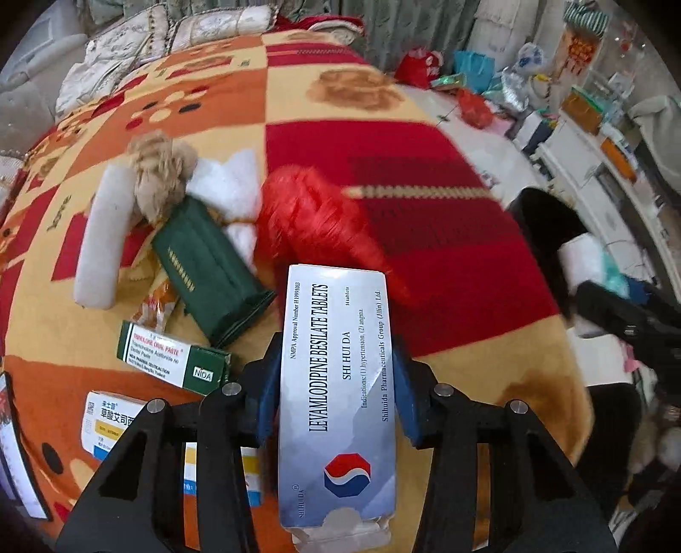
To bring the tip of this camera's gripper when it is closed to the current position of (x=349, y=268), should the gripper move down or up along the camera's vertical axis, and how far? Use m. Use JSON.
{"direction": "up", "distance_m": 0.040}

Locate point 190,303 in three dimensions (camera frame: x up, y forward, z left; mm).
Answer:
(-14, 130, 81)

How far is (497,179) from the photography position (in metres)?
0.787

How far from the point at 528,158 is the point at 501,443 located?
197.1 centimetres

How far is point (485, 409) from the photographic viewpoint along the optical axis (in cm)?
7.0

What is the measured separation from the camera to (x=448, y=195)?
221 mm

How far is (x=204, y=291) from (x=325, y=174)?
14.4 cm

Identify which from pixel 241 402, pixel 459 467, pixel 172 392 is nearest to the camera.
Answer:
pixel 459 467

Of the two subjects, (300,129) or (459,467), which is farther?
(300,129)

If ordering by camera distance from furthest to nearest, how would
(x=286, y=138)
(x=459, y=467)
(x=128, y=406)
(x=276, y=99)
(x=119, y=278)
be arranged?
(x=276, y=99) > (x=286, y=138) > (x=119, y=278) > (x=128, y=406) > (x=459, y=467)

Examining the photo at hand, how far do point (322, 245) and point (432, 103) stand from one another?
1.914 meters

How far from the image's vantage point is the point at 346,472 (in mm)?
76

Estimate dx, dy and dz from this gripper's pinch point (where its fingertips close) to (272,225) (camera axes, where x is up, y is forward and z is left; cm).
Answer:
(6.4, 1.0, 3.5)

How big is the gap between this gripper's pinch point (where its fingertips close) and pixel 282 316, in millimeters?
37

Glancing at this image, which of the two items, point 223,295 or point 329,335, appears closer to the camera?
point 329,335

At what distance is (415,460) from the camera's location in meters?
0.117

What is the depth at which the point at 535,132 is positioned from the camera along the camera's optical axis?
1.173m

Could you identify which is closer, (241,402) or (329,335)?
(241,402)

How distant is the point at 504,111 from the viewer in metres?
1.323

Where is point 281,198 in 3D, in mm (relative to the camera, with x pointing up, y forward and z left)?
(43, 134, 30)

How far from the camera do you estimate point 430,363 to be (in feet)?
0.479

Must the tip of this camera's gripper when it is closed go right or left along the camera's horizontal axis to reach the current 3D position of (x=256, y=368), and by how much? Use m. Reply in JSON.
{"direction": "left", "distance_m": 0.029}

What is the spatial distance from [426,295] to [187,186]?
16.3 cm

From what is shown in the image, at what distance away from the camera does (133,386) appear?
0.118 metres

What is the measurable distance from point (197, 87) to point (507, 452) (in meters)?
0.555

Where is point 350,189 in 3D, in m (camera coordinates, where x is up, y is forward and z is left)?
(0.074, 0.209, -0.011)

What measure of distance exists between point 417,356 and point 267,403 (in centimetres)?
10.0
